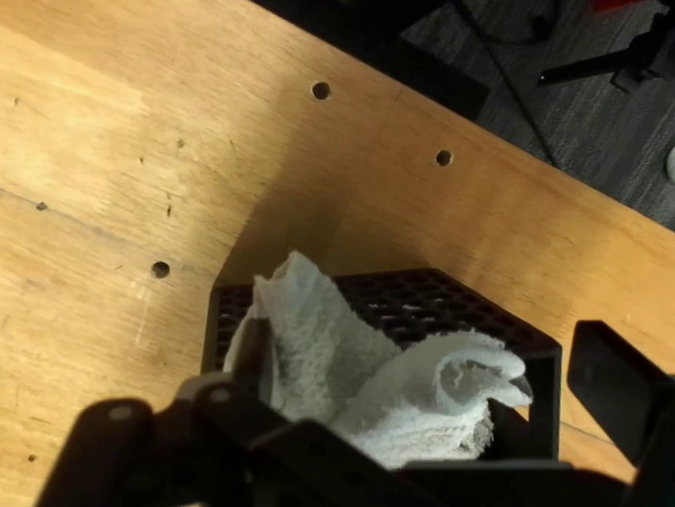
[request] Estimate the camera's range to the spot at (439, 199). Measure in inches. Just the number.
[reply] 13.0
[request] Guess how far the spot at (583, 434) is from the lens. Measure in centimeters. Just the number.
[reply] 38.3
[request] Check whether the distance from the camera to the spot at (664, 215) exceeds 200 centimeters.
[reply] no
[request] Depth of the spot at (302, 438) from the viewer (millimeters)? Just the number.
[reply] 92
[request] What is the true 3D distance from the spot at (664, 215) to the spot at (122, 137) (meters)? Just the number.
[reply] 1.394
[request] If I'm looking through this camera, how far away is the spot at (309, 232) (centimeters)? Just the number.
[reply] 31.9
